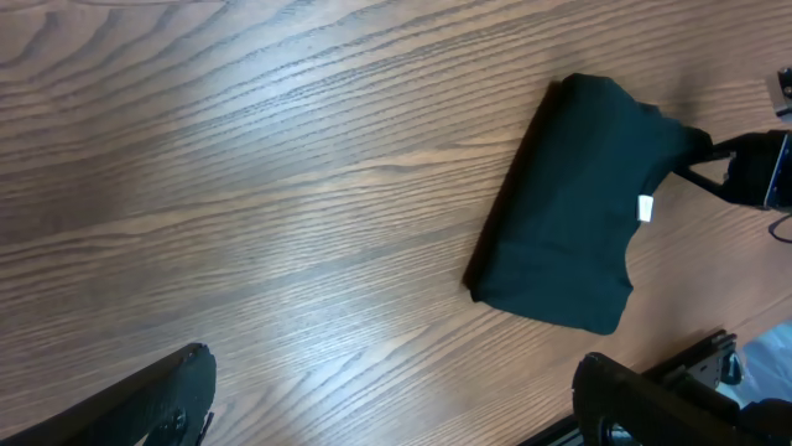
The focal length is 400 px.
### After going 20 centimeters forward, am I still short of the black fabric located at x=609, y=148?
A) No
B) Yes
B)

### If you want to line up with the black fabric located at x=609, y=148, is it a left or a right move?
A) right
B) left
A)

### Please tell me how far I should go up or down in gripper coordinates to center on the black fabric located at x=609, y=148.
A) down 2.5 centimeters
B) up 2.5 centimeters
A)

